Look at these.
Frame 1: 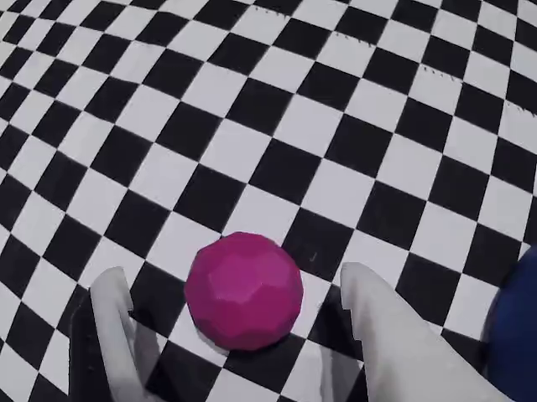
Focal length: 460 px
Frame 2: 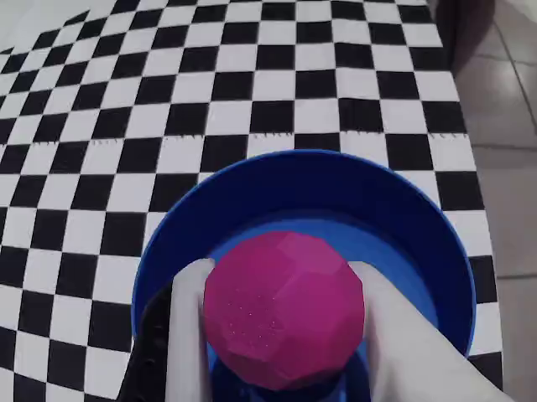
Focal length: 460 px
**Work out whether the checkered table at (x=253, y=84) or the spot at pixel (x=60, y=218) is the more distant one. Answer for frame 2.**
The checkered table at (x=253, y=84) lies farther out.

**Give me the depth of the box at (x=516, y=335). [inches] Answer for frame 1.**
That's 4.5 inches.

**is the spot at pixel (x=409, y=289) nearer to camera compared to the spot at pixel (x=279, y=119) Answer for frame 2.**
yes

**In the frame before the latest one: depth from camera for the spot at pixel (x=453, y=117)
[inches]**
6.8 inches or so.

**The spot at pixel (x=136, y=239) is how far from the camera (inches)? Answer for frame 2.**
The spot at pixel (x=136, y=239) sits about 7.0 inches away.

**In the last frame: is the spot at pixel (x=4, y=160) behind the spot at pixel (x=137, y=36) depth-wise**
no

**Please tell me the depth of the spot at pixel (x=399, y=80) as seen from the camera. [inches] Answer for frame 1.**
That's 7.0 inches.

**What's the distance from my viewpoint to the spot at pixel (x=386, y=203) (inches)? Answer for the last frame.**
Roughly 6.3 inches from the viewpoint.

